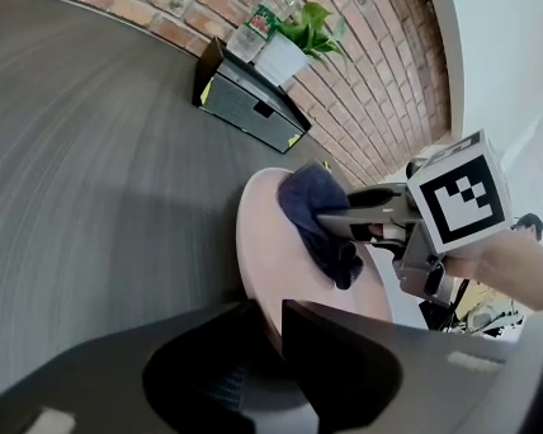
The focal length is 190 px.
Comparing the spot at pixel [289, 235] with the spot at pixel [133, 326], the object at greater depth is the spot at pixel [289, 235].
The camera is separated from the spot at pixel [168, 171] by 15.3 centimetres.
The range from the camera to the spot at pixel [345, 64] is 50.7 centimetres.
